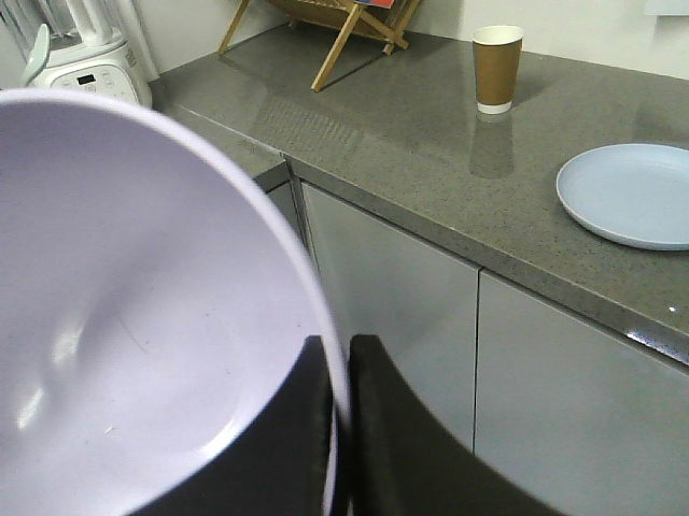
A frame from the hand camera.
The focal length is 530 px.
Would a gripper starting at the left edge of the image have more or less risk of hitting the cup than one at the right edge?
less
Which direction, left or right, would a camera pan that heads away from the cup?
left
